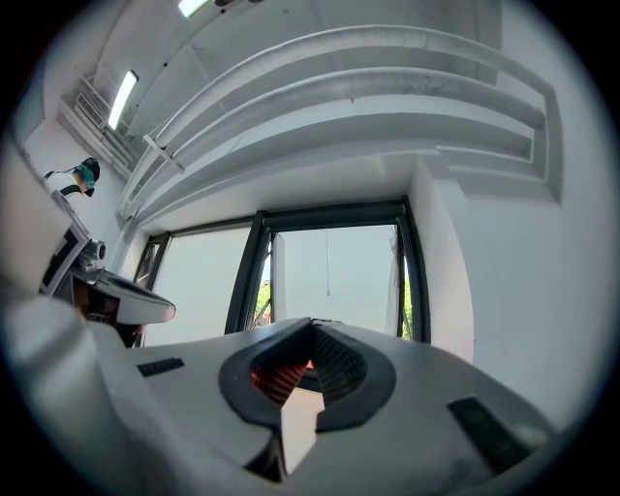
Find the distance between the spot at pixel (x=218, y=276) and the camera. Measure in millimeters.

1082 mm.

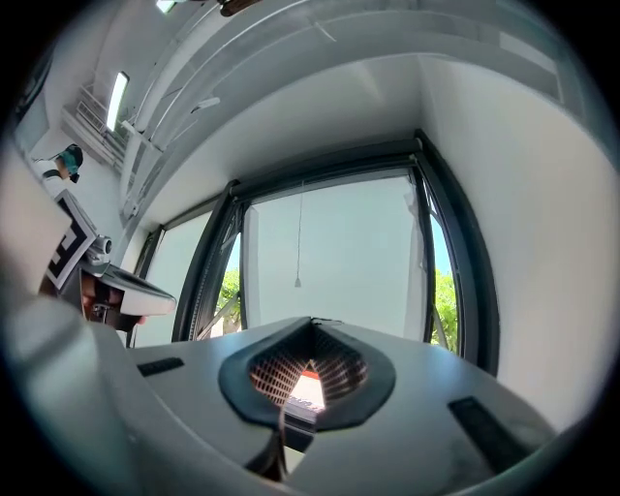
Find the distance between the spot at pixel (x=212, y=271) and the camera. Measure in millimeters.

556 mm.

